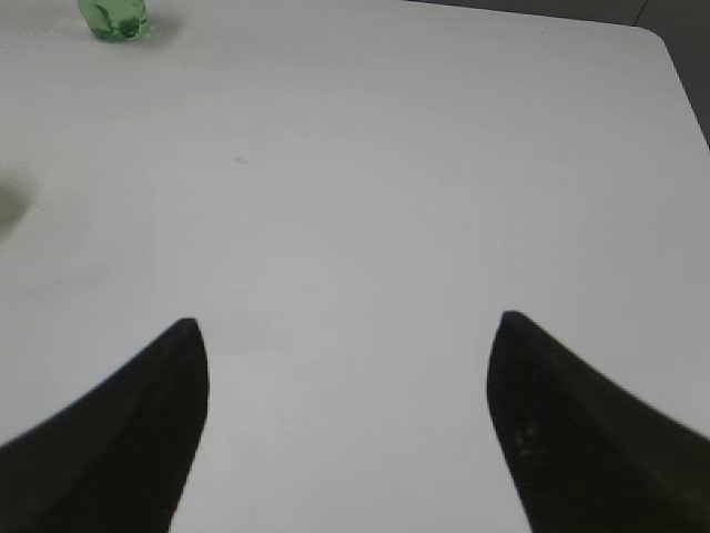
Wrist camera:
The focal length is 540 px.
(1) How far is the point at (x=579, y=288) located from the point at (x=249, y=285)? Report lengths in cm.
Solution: 23.2
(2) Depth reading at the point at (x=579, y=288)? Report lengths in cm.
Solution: 38.6
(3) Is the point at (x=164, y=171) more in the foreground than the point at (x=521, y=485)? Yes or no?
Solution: No
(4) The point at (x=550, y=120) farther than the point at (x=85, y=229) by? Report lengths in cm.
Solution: 10.1
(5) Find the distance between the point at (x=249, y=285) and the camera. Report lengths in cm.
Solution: 37.5
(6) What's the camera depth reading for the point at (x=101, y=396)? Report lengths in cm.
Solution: 8.5
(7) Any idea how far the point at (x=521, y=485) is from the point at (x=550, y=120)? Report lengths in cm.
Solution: 45.0
